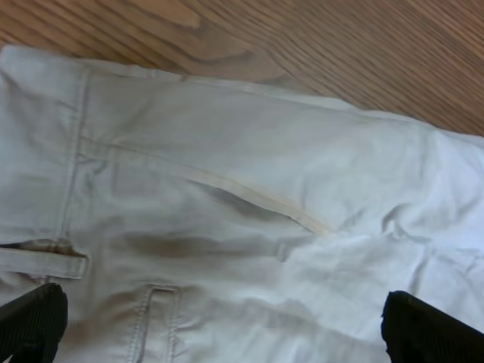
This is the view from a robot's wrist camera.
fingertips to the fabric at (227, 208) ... 134 millimetres.
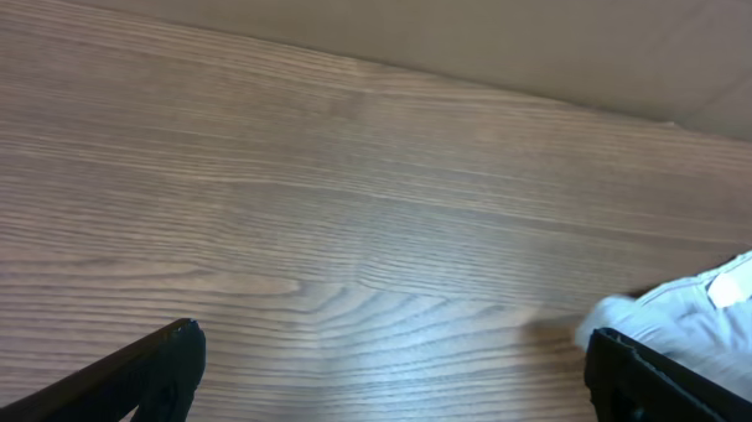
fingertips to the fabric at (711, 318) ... 449 millimetres.
